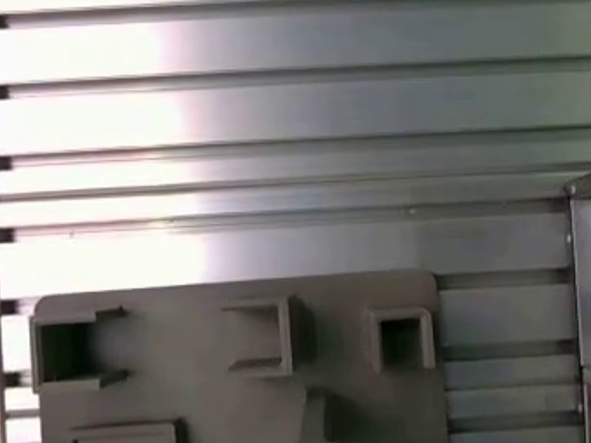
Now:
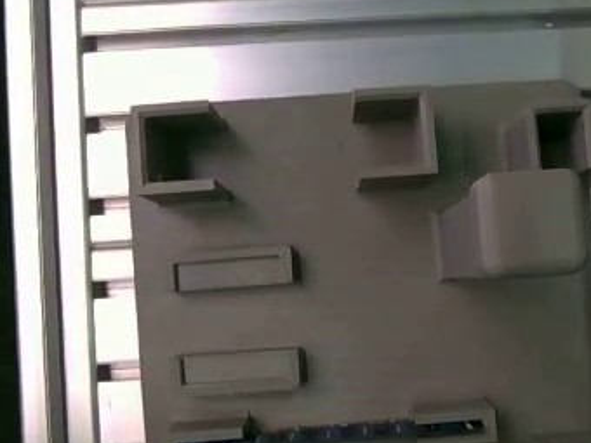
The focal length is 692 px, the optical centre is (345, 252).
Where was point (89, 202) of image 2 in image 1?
[4, 376]
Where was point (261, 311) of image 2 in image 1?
out of view
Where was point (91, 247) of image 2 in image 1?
[5, 416]
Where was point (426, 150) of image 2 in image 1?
[283, 354]
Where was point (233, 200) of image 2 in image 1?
[126, 381]
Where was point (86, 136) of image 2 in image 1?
[0, 319]
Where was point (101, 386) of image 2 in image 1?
out of view
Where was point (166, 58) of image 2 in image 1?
[70, 248]
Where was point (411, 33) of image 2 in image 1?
[286, 226]
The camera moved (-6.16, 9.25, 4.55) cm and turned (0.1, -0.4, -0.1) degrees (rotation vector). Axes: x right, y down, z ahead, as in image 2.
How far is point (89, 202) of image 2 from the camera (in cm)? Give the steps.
Same point in image 1: (4, 376)
Lens distortion: small
With the camera's turn undone = (4, 376) rotated by (-0.1, 0.4, 0.1) degrees = (10, 376)
Disparity in y = 376 - 202 = 174 px
Pixels from centre = 376 - 252 = 124 px
Depth = (focal length * move down - pixels from centre * move ahead) / disparity = (692 * 9.25 - 124 * 4.55) / 174 = (6401 - 564.2) / 174 = 5836.8 / 174 = 33.5 cm
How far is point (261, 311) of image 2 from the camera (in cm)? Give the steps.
Same point in image 1: out of view, so can't triangulate
Depth by eye ≈ 32.2 cm
